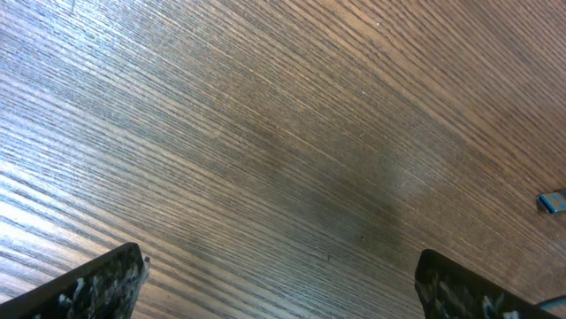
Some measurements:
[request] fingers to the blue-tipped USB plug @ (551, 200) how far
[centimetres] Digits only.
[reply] 18.6
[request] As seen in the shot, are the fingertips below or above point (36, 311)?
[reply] above
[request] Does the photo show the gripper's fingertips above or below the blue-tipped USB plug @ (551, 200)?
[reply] below
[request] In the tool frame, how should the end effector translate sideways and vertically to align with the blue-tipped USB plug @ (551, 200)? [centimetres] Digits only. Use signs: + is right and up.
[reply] 16.7, -2.8
